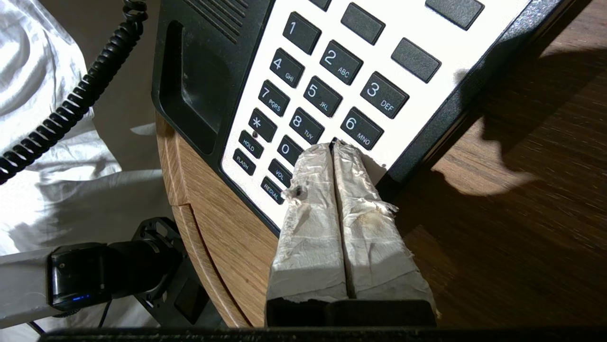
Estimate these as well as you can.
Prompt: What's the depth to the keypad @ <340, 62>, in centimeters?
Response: 11.4 cm

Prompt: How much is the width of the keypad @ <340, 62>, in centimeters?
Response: 1.0 cm

